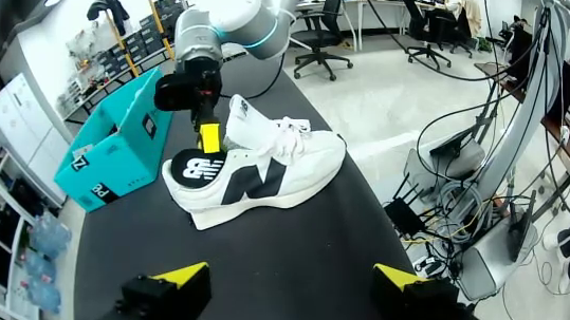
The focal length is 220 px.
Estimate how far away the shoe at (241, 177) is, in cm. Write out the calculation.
Physical span ≈ 23.8 cm
Opposite edges: (194, 223), (301, 120)
Span in the image = √((301 − 194)² + (223 − 120)²) = 149 px
Distance = focal length × physical span ÷ span in the image = 220 × 23.8 ÷ 149 = 35.1 cm
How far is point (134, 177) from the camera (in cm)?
42.4
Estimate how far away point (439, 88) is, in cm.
176.3
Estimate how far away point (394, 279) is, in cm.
8.2
